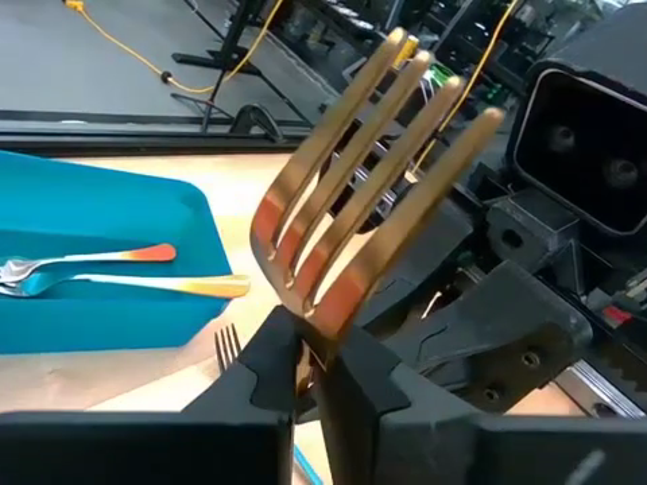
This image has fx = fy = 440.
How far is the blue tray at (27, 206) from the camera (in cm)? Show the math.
Actual span ≈ 13.4 cm
Opposite edges: (57, 351), (87, 167)
Span in the image = √((87 - 57)² + (351 - 167)²) = 186 px
Depth = focal length · actual span / span in the image = 440 · 13.4 / 186 = 31.7 cm
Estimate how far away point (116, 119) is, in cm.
199.5
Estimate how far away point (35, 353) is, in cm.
27.9
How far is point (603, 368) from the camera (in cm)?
13.0
